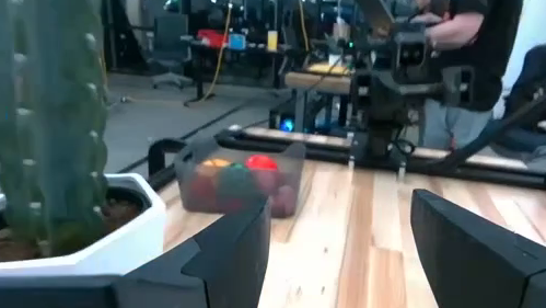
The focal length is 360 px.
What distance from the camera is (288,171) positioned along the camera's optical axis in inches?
20.66

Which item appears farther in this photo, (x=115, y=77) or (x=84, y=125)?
(x=115, y=77)

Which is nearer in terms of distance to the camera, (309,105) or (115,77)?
(309,105)

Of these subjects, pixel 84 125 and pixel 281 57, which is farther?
pixel 281 57

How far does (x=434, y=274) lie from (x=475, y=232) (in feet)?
0.068

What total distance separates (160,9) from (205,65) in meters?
0.990

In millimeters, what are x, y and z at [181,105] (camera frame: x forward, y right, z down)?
(4278, -1068, -570)

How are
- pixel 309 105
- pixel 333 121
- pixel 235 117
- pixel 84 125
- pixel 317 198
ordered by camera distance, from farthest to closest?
pixel 235 117
pixel 333 121
pixel 309 105
pixel 317 198
pixel 84 125

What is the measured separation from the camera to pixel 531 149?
2146 mm

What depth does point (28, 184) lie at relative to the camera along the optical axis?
0.226 m

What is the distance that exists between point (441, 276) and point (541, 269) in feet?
0.098

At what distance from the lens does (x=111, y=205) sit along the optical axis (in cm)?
30.5

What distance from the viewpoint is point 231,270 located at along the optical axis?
0.070 m

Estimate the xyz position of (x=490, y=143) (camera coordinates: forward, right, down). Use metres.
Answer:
(0.679, 0.443, -0.022)

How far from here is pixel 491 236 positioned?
70mm

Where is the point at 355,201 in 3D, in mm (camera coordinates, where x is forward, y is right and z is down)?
(609, 144, 82)

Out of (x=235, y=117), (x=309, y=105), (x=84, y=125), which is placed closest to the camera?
(x=84, y=125)

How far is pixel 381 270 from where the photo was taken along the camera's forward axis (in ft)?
1.430

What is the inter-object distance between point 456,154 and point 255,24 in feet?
12.773

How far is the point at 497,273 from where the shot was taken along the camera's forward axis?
0.062 meters

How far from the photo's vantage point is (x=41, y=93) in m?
0.214

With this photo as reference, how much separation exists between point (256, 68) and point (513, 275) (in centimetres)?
443.7

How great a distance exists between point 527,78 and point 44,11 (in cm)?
301.8
